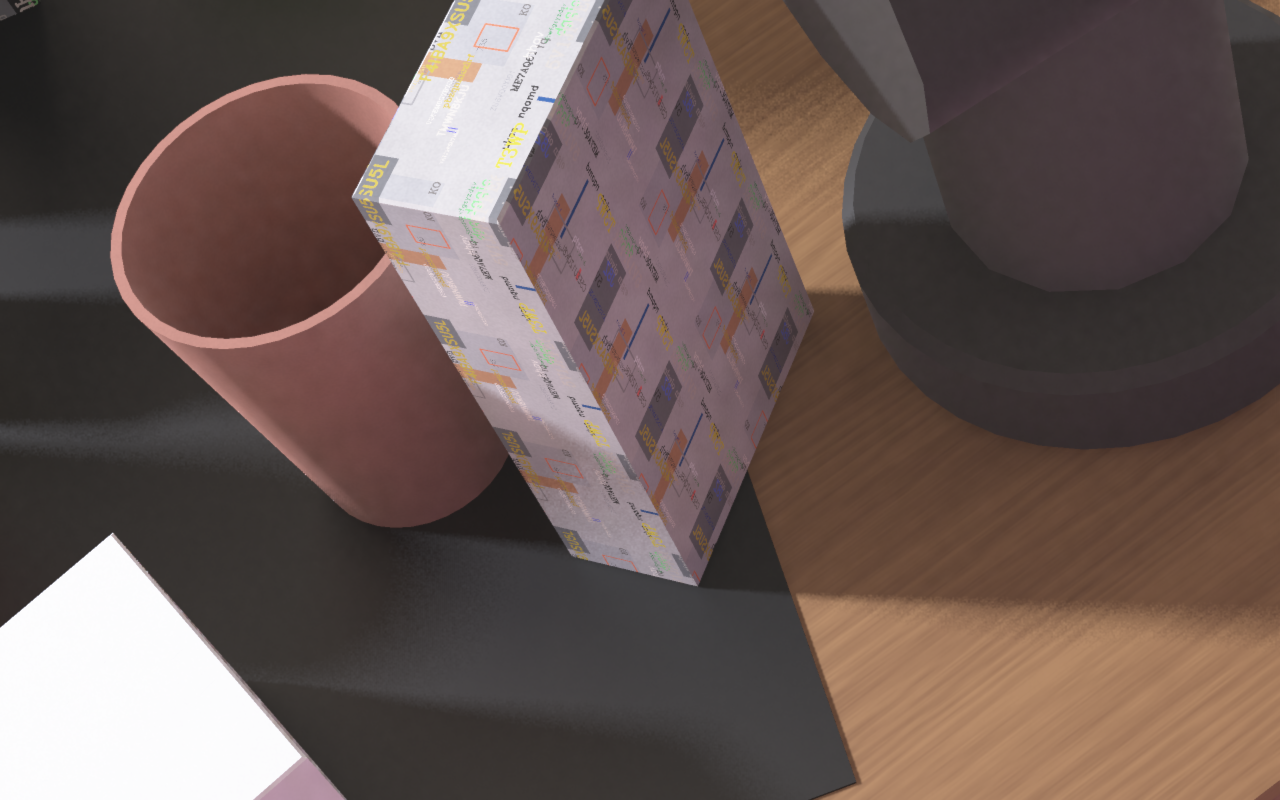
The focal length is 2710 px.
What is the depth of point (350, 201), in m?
0.745
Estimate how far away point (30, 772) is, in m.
0.653
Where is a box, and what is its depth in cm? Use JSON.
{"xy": [595, 263], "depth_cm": 63.8}
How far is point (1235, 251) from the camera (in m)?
0.697
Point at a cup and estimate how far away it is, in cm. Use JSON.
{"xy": [276, 259], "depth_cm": 75.3}
